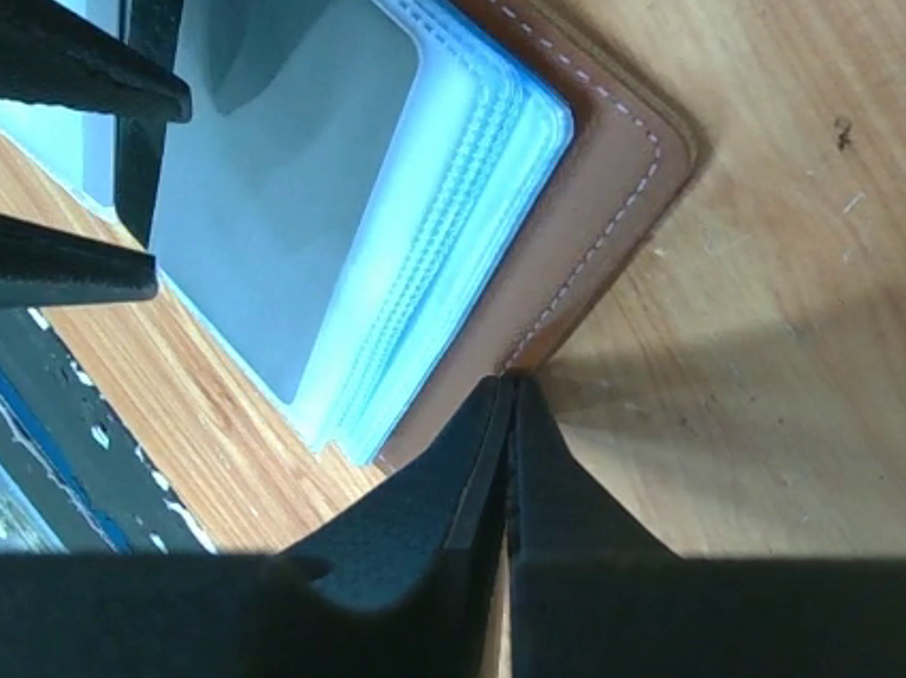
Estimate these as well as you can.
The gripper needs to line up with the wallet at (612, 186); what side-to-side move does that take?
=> Right 1.4 centimetres
